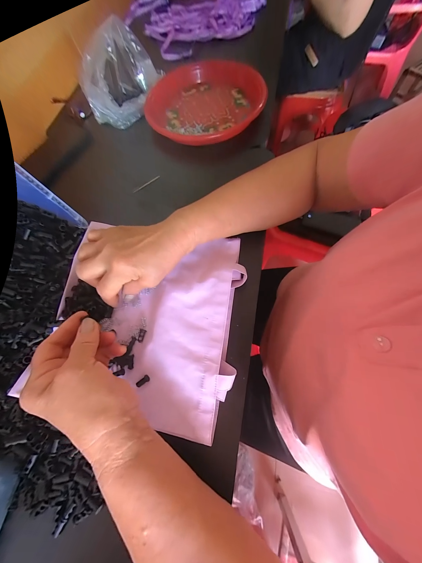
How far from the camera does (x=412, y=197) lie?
188 millimetres

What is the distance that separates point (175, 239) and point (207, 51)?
66.1cm

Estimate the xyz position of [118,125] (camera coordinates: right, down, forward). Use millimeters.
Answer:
(-193, -325, 432)

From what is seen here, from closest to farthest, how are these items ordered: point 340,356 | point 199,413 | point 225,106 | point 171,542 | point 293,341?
point 171,542, point 340,356, point 199,413, point 293,341, point 225,106

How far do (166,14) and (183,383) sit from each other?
89.8 centimetres

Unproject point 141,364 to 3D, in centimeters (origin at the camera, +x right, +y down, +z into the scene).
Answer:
(-8.7, 10.4, 26.0)

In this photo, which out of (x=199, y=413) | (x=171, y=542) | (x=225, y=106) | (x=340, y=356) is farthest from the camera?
(x=225, y=106)

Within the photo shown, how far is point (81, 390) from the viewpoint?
0.17 meters

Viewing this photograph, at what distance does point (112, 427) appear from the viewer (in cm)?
16.8

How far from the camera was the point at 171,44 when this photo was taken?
0.53 metres

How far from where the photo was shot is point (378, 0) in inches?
25.25

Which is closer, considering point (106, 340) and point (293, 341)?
point (106, 340)

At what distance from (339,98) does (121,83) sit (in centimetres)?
90.7

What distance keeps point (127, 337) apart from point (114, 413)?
0.11 m

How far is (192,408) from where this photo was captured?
23.0cm

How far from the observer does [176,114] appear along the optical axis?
0.43 meters

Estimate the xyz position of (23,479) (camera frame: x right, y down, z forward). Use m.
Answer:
(-0.201, 0.212, 0.222)

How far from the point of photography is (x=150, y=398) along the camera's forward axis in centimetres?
24.8

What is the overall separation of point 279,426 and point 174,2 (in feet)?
3.54

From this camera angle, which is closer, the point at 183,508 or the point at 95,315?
the point at 183,508

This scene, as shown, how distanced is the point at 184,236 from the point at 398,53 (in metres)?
1.90

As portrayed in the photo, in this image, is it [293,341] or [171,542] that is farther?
[293,341]

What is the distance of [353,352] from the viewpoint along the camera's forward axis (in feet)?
0.64
